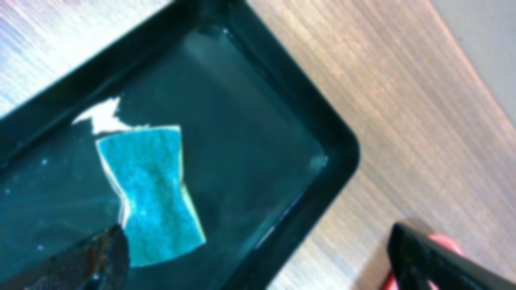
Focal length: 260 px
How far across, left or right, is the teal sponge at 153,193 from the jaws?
left 6.8 centimetres
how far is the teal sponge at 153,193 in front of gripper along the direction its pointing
~6.8 centimetres
